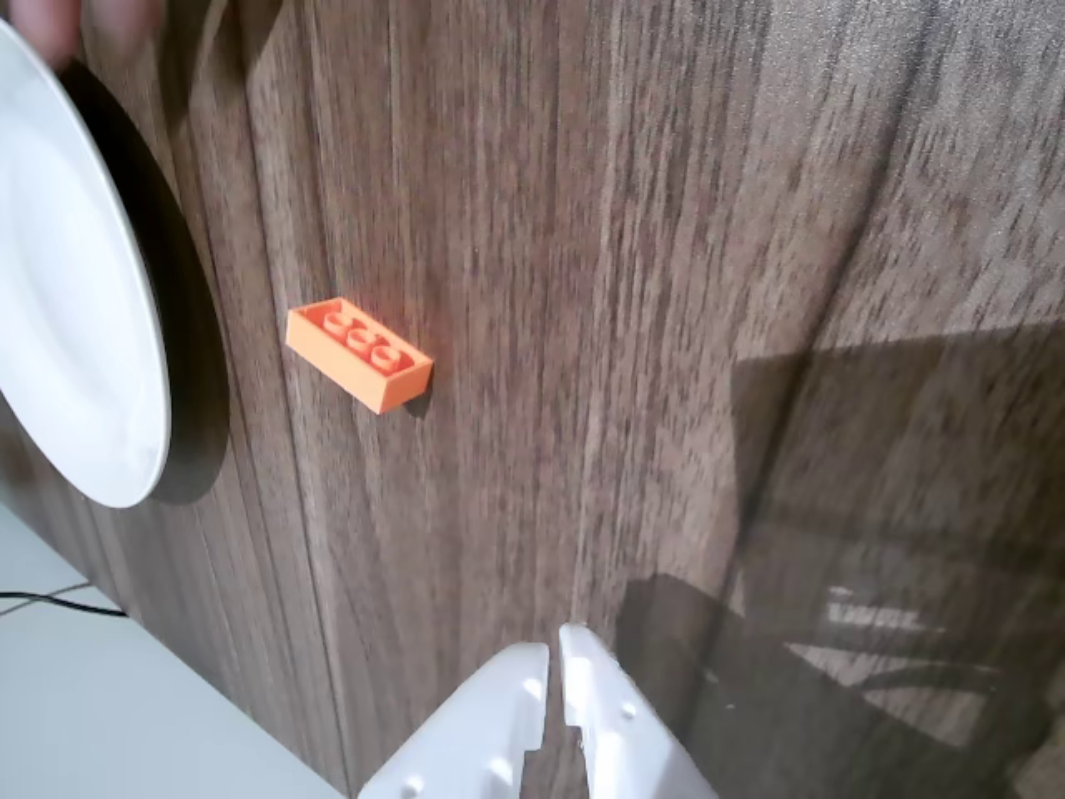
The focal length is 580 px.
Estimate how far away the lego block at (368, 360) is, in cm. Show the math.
Real size ≈ 3.9 cm
Edge pixels: (295, 308), (417, 395)
Size in the image = √((417 - 295)² + (395 - 308)²) = 150 px
Depth = focal length × real size / size in the image = 580 × 3.9 / 150 = 15.1 cm
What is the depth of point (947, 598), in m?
0.100
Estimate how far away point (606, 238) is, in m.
0.112
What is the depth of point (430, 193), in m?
0.132
